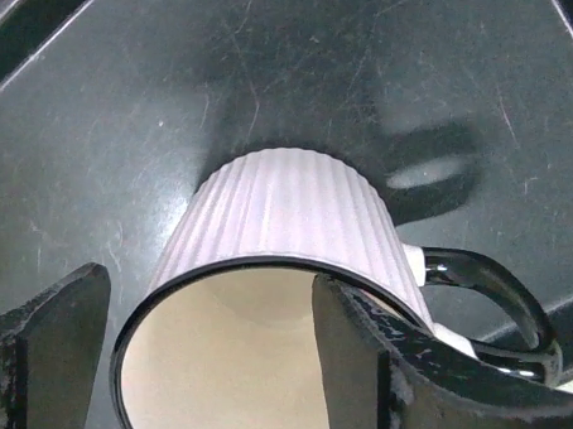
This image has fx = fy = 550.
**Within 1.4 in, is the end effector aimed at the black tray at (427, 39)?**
No

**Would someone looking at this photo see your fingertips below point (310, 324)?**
No.

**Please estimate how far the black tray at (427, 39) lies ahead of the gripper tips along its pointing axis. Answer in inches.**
Around 3.4 in to go.

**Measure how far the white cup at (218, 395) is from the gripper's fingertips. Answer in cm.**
5.3 cm away.

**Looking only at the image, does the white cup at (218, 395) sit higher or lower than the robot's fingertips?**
In the image, the white cup at (218, 395) appears lower than the robot's fingertips.

